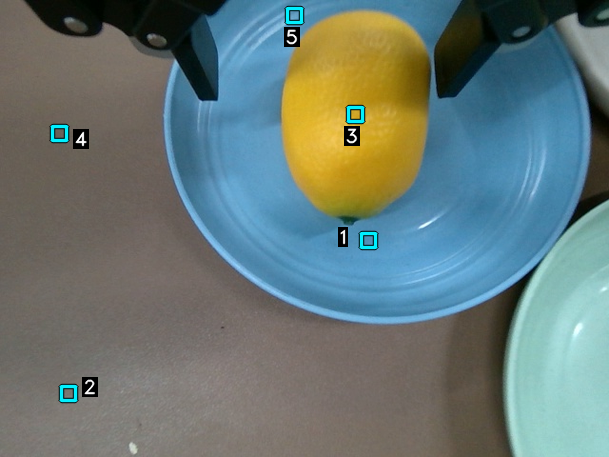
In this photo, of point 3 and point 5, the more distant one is point 5.
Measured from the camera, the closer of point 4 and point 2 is point 2.
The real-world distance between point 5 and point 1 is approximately 12.2 centimetres.
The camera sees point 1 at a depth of 17.3 centimetres.
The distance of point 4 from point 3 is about 15.4 centimetres.
